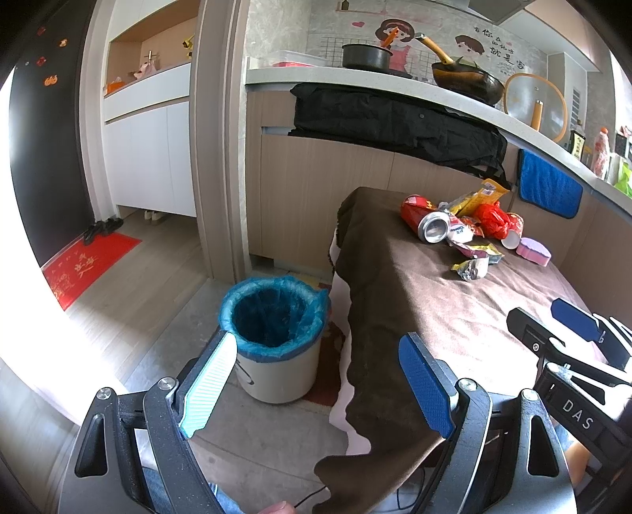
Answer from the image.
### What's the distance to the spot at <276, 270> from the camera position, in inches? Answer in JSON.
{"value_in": 43.3}

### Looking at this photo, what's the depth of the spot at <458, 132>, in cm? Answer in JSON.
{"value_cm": 54.8}

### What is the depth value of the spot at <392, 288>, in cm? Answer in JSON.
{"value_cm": 31.9}

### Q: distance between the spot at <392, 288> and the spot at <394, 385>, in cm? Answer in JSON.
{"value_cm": 12.9}

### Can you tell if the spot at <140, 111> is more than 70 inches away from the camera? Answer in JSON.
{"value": false}

